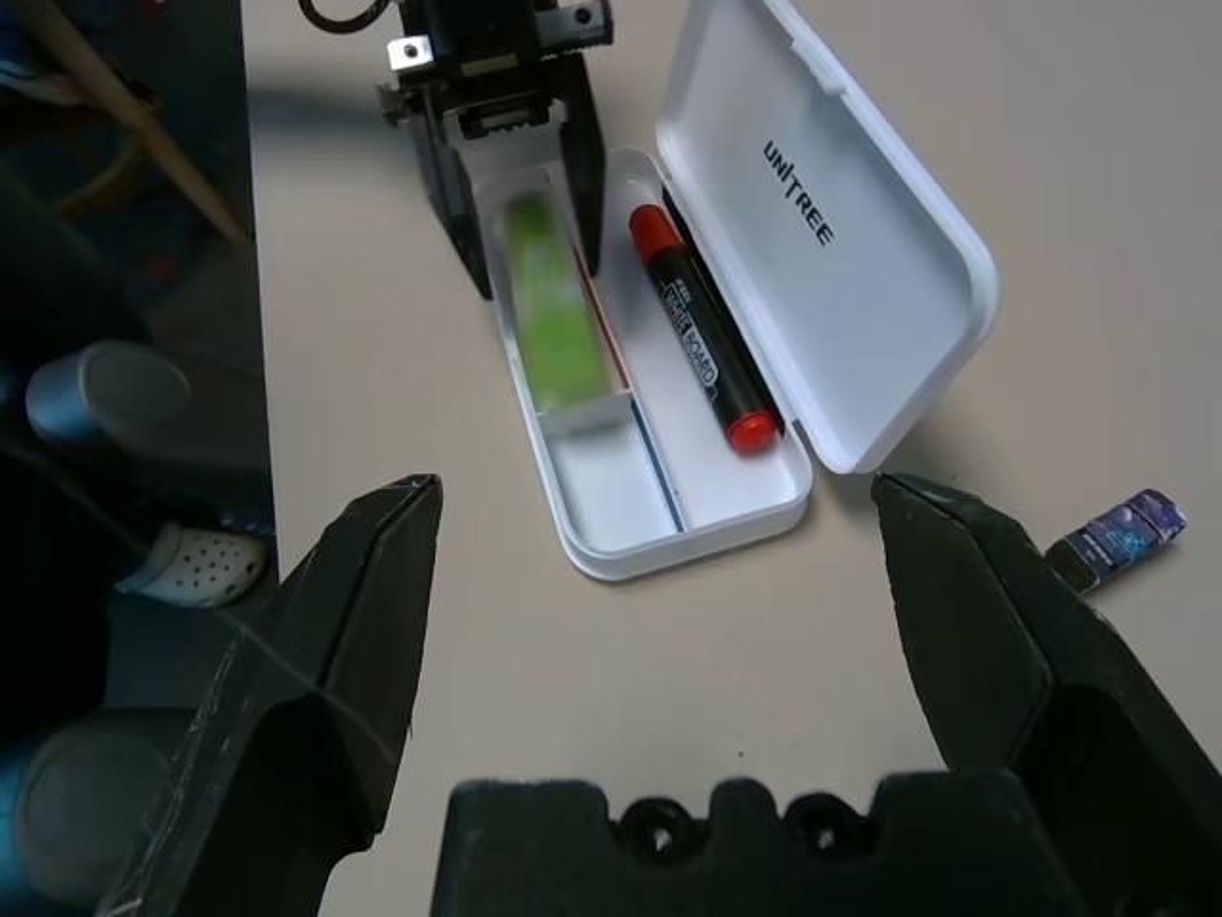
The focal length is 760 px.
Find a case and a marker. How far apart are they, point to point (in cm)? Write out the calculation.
Case: at (854, 277), depth ≈ 23.1 cm
Marker: at (739, 405), depth ≈ 25.5 cm
Gap in the image plane ≈ 4.9 cm
Depth gap = 25.5 - 23.1 = 2.4 cm
Total distance = sqrt(gap in the image plane^2 + depth gap^2) = sqrt(4.9^2 + 2.4^2) = 5.5 cm
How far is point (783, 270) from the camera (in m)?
0.27
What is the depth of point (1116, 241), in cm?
31.0
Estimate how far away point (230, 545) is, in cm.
101.7
